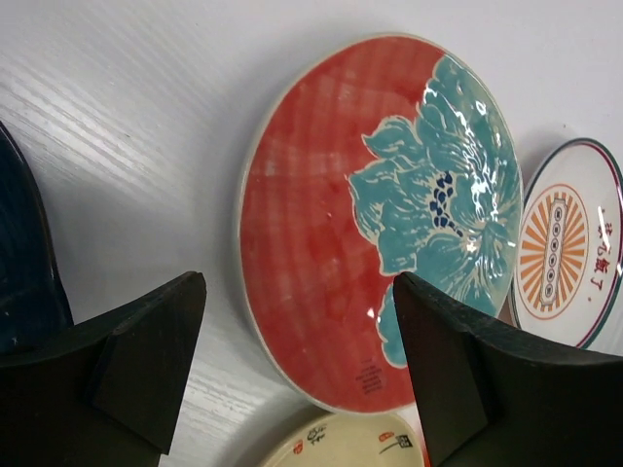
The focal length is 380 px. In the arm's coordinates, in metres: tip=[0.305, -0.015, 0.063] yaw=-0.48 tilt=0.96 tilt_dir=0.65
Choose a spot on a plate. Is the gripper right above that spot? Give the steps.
Plate: pixel (382, 170)
Going straight down, the gripper lands at: (264, 270)
Offset right in the picture ≈ 0.079 m
Offset up in the picture ≈ 0.051 m
Picture right, in the arm's axes = (cos(yaw), sin(yaw)) = (cos(-0.48), sin(-0.48)) = (0.887, -0.462)
Picture up, in the arm's axes = (-sin(yaw), cos(yaw)) = (0.462, 0.887)
Move = offset right × picture right + offset up × picture up = 0.079 × (0.887, -0.462) + 0.051 × (0.462, 0.887) = (0.094, 0.009) m
Target = tip + move = (0.305, -0.015) + (0.094, 0.009) = (0.399, -0.006) m
Distance to move = √(0.094² + 0.009²) = 0.094 m
Lined up (within 0.02 m)? 0.094 ≥ 0.02, so no
